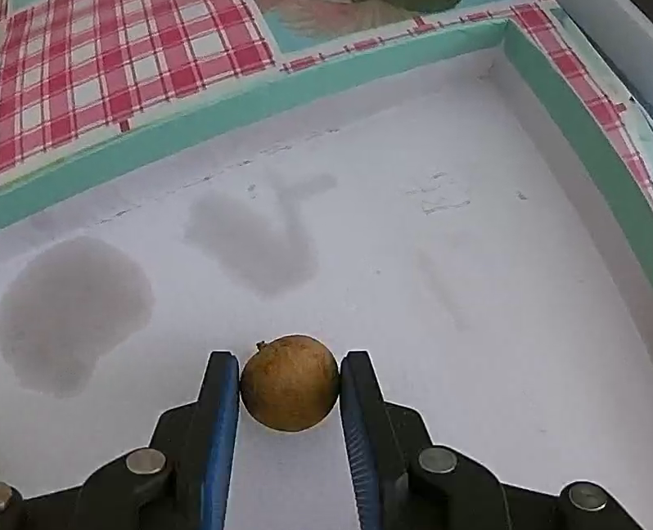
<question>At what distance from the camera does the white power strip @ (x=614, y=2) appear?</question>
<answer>The camera is 17.4 cm from the white power strip @ (x=614, y=2).</answer>
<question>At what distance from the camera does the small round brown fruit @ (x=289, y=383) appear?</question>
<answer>The camera is 11.7 cm from the small round brown fruit @ (x=289, y=383).</answer>
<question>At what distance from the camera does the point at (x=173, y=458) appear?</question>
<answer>The camera is 8.1 cm from the point at (x=173, y=458).</answer>
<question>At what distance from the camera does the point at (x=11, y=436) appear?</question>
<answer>The camera is 13.3 cm from the point at (x=11, y=436).</answer>
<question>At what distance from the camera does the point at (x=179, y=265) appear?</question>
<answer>The camera is 15.3 cm from the point at (x=179, y=265).</answer>
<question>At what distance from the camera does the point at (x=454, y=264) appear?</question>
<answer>The camera is 15.2 cm from the point at (x=454, y=264).</answer>
